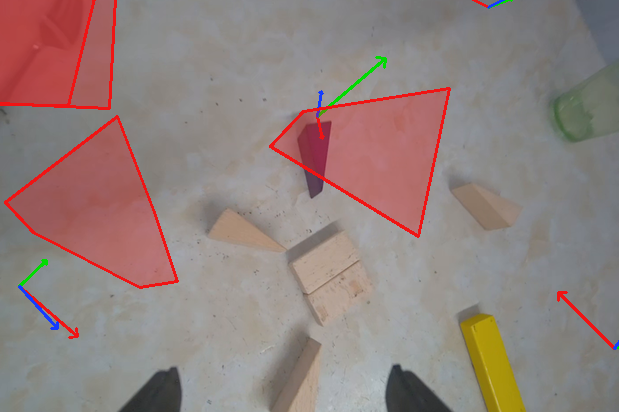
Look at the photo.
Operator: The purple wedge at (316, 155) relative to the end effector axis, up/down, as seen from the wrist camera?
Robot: In the wrist camera image, the vertical offset of the purple wedge at (316, 155) from the gripper's pointing line is 0.009 m up.
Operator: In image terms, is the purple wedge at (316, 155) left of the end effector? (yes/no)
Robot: No.
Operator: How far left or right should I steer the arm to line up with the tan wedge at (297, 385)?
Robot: The side-to-side move that centers the gripper on the tan wedge at (297, 385) is 0.019 m to the right.
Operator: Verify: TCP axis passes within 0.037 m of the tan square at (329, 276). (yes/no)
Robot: No.
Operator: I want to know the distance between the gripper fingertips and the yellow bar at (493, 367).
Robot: The gap from the gripper tips to the yellow bar at (493, 367) is around 0.290 m.
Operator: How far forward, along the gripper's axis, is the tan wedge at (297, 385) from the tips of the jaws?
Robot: Looking down the gripper's axis, the fingertips are behind the tan wedge at (297, 385) by 0.083 m.
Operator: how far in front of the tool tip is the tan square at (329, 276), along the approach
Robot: In the gripper's forward direction, the gap from the tips to the tan square at (329, 276) measures 0.141 m.
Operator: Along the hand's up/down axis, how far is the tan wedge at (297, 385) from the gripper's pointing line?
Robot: Seen from the wrist camera, the tan wedge at (297, 385) sits off the gripper axis vertically, at 0.128 m down.
